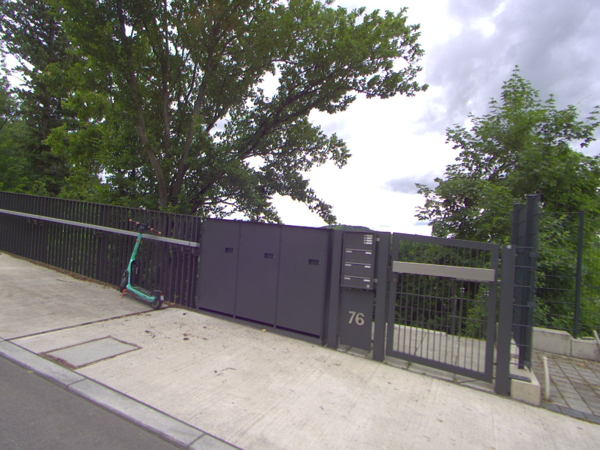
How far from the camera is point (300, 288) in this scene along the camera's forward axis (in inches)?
195

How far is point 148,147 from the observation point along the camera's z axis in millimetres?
6573

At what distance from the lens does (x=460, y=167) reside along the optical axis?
33.3 feet

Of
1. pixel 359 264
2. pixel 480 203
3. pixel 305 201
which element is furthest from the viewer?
pixel 305 201

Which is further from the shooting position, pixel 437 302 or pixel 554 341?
pixel 437 302

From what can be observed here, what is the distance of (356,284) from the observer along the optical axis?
4.67 metres

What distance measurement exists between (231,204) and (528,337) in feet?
23.2

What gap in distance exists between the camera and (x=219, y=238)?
5.57m

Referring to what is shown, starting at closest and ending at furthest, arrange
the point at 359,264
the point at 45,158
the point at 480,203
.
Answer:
the point at 359,264 → the point at 480,203 → the point at 45,158

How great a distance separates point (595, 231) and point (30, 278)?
12020mm

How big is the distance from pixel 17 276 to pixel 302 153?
20.9ft

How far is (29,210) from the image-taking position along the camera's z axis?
25.7 ft

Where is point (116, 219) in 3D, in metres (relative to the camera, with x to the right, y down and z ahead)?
(-4.05, -0.13, 7.95)

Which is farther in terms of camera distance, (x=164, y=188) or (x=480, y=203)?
(x=480, y=203)

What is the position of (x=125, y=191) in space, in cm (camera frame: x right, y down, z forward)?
(-427, -80, 885)

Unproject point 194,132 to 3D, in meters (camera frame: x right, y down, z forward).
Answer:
(-1.99, -1.67, 6.88)

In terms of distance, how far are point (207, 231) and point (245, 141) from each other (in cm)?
280

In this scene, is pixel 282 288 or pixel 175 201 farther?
pixel 175 201

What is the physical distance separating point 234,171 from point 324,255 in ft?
7.96

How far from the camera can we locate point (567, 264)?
7.50 metres

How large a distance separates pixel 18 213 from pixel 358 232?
24.5 feet

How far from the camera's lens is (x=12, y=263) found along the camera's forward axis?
23.3 ft

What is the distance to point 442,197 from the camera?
9263 mm
